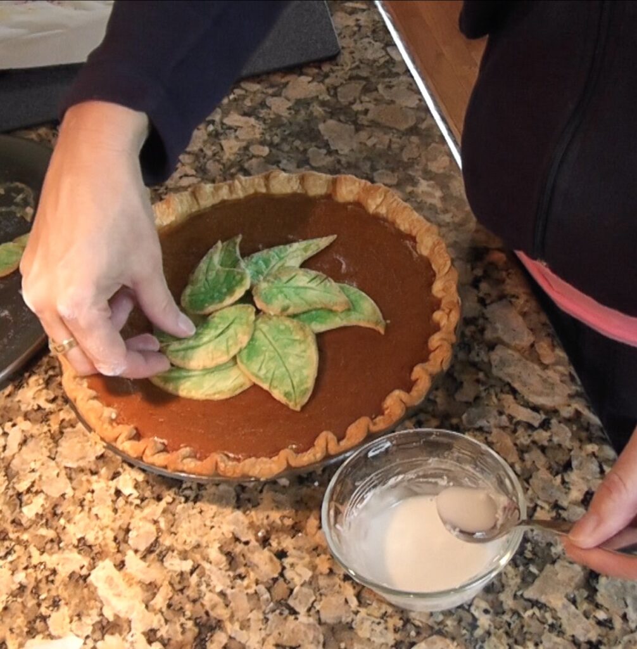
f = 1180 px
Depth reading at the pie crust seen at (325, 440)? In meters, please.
0.657

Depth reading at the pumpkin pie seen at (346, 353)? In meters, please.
0.705

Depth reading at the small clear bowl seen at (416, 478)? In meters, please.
0.647

